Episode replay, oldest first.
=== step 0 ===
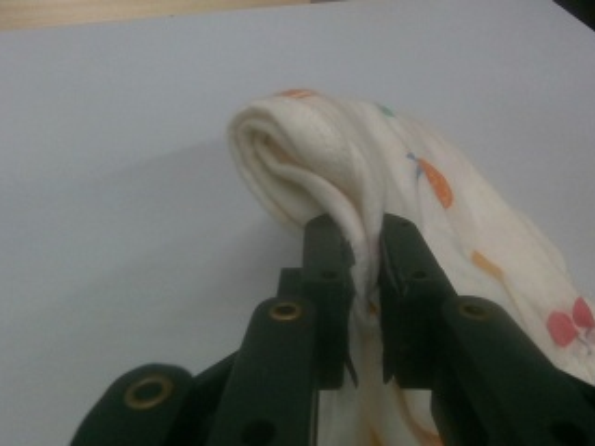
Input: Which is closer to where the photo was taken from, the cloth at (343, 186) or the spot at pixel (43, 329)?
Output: The cloth at (343, 186) is closer.
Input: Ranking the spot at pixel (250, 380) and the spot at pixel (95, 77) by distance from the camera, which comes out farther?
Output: The spot at pixel (95, 77), by depth.
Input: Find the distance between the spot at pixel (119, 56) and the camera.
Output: About 0.210 m from the camera.
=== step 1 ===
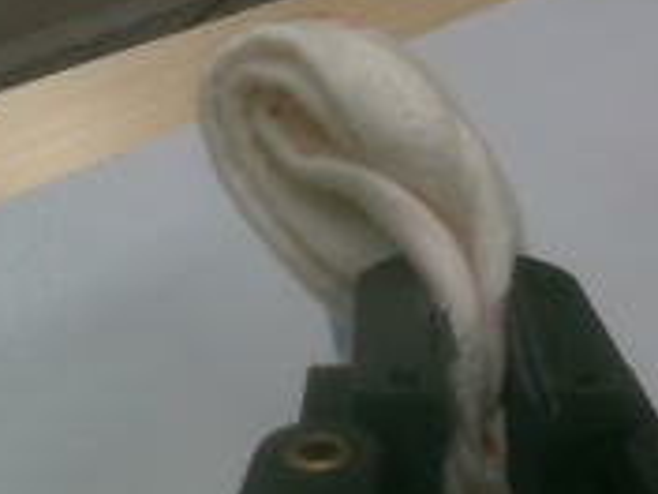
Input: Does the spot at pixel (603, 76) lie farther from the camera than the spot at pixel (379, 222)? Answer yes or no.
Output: Yes.
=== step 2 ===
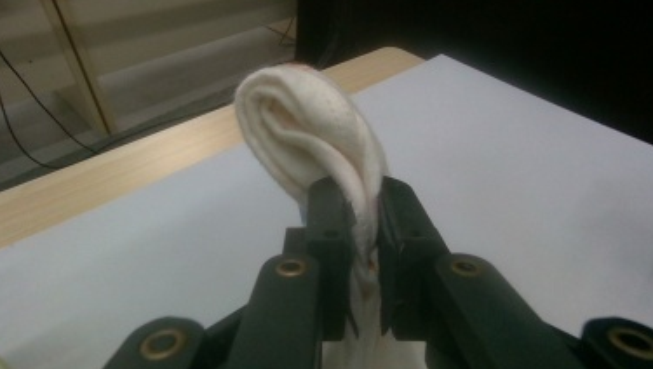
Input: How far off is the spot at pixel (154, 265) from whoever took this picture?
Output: Roughly 0.295 m.
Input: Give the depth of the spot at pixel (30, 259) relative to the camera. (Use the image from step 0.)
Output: Around 0.143 m.
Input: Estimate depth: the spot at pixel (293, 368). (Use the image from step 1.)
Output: Its depth is about 0.282 m.
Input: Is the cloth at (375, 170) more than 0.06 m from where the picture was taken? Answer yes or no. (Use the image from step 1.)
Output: Yes.
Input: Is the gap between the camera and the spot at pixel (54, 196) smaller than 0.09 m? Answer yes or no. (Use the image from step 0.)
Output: No.
